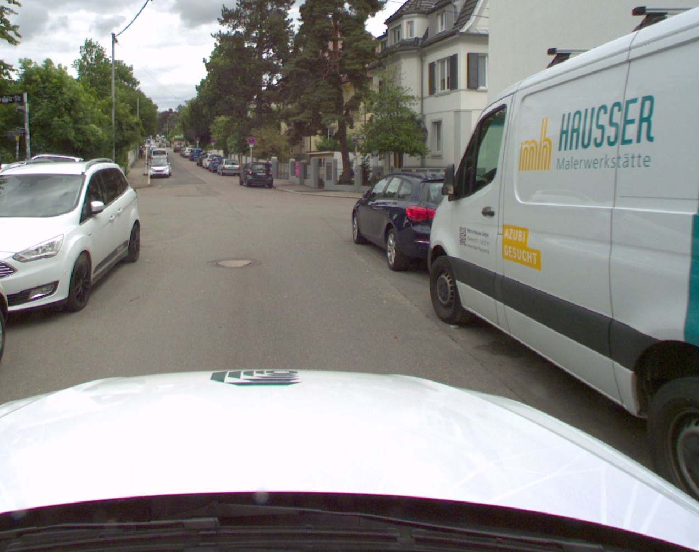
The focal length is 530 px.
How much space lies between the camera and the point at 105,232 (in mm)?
6489

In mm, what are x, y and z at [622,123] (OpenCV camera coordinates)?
(1388, -803, 3009)

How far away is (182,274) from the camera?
7471 millimetres

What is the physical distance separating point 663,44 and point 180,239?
9436 mm

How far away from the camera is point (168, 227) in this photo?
12.2 m

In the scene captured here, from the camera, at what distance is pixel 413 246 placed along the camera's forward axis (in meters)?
7.80

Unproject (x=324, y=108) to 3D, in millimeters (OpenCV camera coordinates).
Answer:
(-1447, -9117, 28911)

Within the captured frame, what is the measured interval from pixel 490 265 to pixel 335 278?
324 cm

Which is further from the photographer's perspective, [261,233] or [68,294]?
[261,233]

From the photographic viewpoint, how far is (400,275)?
8.05 m

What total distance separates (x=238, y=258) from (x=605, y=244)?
21.4 ft

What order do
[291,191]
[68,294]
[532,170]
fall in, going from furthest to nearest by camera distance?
[291,191], [68,294], [532,170]

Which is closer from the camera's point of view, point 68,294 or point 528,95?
point 528,95

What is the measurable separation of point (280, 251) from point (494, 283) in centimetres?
560

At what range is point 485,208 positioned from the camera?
4.72 meters

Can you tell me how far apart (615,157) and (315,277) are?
4916 millimetres

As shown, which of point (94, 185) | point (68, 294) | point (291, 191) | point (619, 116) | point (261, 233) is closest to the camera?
point (619, 116)

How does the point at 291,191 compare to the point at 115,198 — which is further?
the point at 291,191

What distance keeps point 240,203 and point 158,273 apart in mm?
12140

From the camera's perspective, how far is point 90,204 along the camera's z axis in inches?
241

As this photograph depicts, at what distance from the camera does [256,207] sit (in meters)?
18.4

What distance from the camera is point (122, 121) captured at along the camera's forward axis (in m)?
29.5

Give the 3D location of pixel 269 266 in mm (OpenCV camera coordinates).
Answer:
(-1248, -130, 8161)
